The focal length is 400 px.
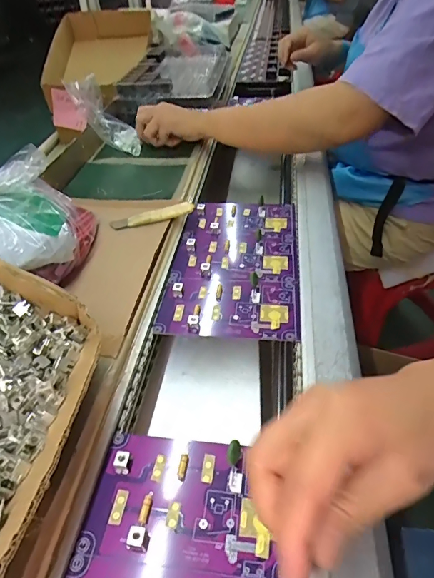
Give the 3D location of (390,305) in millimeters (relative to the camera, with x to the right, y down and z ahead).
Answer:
(412, 38, 956)

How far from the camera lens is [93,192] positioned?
0.610 m

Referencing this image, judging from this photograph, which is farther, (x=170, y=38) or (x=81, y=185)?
(x=170, y=38)

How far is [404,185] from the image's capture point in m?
0.762

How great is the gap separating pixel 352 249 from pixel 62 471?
0.730 metres

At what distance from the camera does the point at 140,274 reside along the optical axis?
44.3 centimetres

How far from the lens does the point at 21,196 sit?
16.54 inches

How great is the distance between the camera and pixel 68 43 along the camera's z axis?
1.227 meters

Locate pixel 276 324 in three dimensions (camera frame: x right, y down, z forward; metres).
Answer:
(0.059, 0.035, 0.398)

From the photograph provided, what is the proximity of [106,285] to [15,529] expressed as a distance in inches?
10.20

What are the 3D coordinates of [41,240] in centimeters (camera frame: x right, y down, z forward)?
(-17.5, -4.9, 40.1)

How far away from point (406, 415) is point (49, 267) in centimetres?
35.3

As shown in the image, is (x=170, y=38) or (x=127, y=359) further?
(x=170, y=38)

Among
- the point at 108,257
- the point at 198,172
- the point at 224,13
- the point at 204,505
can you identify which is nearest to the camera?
the point at 204,505

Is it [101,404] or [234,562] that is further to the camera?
[101,404]

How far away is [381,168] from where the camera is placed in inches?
31.09

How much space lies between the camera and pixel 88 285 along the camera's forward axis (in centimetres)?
43.9

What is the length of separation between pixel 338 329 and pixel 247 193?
0.658 metres

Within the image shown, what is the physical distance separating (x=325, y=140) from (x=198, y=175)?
20.1 cm

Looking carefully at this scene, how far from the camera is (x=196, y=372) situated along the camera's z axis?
1.381 feet

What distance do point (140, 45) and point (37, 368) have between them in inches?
44.86

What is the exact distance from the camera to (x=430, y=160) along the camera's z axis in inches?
28.88

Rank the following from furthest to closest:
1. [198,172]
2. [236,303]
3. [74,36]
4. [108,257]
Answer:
[74,36] → [198,172] → [108,257] → [236,303]
